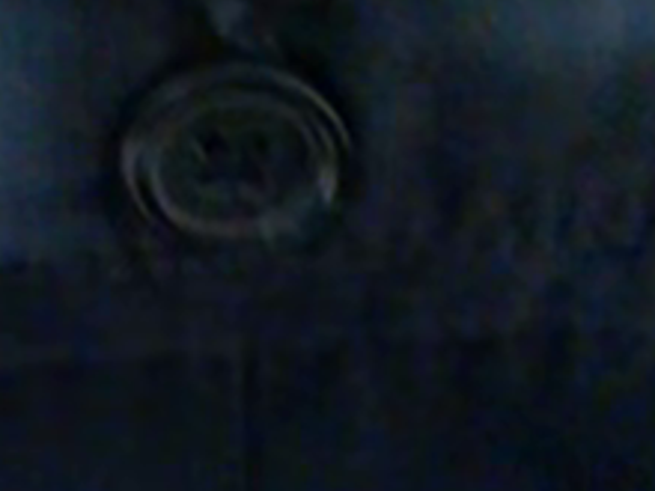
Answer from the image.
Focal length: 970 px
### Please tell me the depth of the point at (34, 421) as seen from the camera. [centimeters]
The distance between the lens and the point at (34, 421) is 8.8 centimeters.

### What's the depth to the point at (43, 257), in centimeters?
In this image, the depth of the point at (43, 257) is roughly 8.4 centimeters.

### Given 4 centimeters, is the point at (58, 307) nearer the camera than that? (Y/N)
N.

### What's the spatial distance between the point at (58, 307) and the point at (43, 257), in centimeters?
Between the point at (58, 307) and the point at (43, 257), the distance is 0.5 centimeters.

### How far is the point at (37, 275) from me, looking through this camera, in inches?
Measured from the camera, the point at (37, 275) is 3.3 inches away.

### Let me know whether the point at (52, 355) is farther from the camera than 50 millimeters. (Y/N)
Y.

